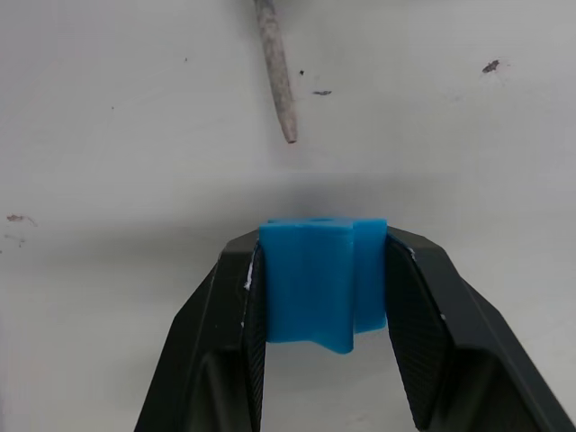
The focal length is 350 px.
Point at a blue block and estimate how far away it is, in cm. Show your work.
Location: (325, 263)
Edge pixels: (266, 284), (383, 286)
Apparent span = sqrt((383 - 266)^2 + (286 - 284)^2) = 117 px
True span ≈ 2.9 cm
Depth = focal length * true span / apparent span = 350 * 2.9 / 117 = 8.7 cm
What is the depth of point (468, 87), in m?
0.122
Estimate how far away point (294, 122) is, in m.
0.112
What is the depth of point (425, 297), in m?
0.065
